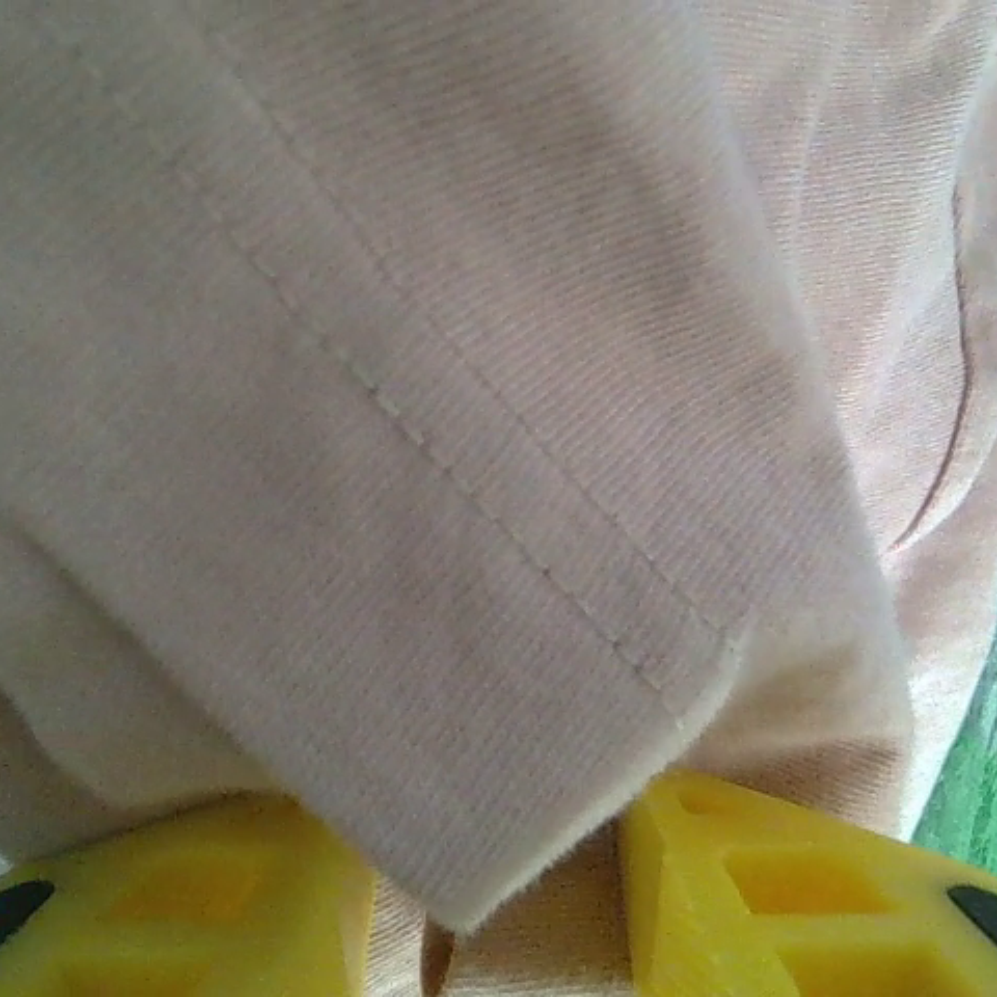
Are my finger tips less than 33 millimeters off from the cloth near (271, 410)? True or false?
false

